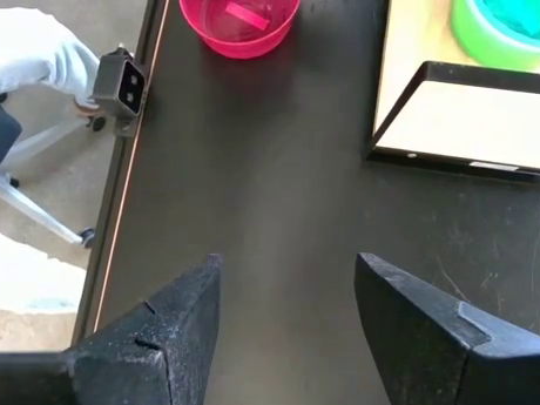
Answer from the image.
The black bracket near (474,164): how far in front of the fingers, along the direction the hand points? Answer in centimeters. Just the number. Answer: 22.9
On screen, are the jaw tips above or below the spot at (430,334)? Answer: above
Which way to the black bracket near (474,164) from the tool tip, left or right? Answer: right
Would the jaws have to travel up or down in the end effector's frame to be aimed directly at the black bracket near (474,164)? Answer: down
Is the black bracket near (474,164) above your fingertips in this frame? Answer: yes
